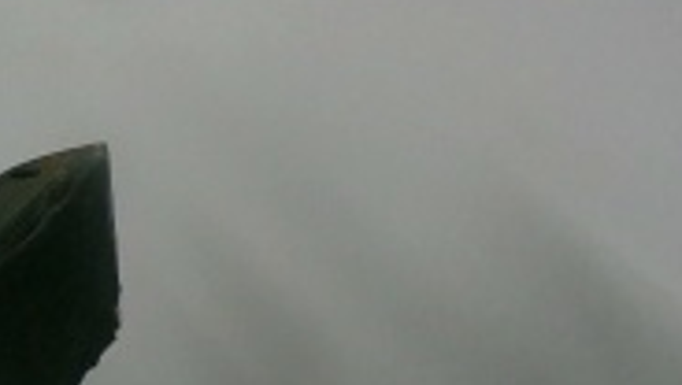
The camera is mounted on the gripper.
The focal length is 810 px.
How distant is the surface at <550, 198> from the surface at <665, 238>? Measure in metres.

0.029 m

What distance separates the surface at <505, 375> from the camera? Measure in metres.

0.175 m

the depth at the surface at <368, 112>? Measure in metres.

0.210 m

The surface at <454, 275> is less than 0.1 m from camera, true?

no

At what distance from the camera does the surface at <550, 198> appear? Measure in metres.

0.198 m

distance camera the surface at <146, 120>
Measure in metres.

0.206 m

